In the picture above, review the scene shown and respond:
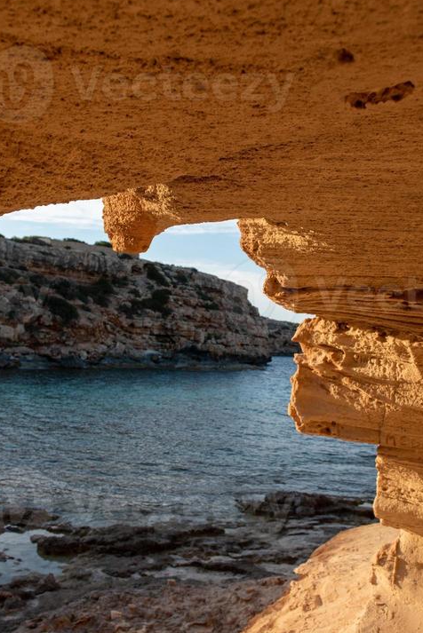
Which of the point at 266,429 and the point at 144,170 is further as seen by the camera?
the point at 266,429

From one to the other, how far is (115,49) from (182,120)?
24.3 inches

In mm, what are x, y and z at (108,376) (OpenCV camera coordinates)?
(-7691, 4514, 43707)

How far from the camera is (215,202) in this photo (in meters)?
4.15

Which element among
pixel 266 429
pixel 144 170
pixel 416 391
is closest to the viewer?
pixel 144 170

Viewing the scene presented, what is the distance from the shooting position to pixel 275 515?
1519 centimetres

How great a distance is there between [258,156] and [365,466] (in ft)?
68.2

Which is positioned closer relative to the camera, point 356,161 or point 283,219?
point 356,161

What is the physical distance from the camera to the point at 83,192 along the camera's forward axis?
3110 mm

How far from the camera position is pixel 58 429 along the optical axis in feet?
86.0

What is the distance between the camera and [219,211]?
4396 millimetres

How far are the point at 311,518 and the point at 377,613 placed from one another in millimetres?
8847

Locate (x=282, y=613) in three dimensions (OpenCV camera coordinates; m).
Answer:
(1.03, 4.34, 8.73)

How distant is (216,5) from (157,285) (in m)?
54.7

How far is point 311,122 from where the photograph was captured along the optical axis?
2.62m

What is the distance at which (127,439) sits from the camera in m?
25.2

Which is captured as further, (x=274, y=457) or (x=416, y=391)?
(x=274, y=457)

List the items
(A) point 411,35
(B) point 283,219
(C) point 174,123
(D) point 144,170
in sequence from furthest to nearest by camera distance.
1. (B) point 283,219
2. (D) point 144,170
3. (C) point 174,123
4. (A) point 411,35

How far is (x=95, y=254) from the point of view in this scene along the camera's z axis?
53.8 metres

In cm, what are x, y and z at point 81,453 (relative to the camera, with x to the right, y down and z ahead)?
(-501, 525, 2243)

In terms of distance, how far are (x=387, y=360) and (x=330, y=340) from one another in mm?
680

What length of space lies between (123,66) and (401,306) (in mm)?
4331

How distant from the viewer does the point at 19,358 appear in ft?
143
